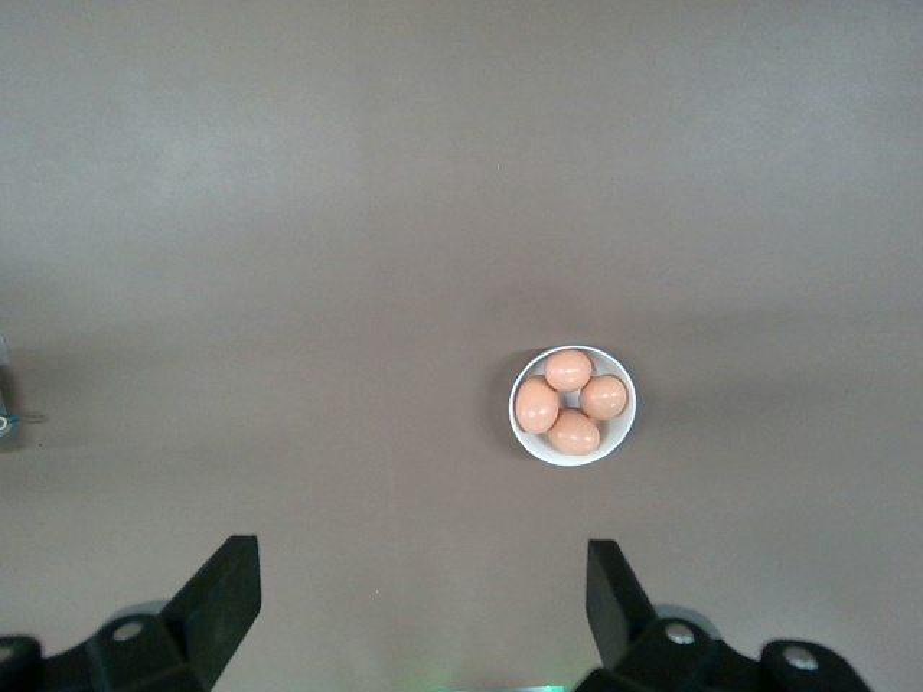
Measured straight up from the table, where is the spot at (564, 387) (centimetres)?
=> 4.7
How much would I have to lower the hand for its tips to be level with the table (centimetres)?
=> 39.2
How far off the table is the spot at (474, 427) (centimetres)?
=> 0.0
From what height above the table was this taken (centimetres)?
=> 53.7
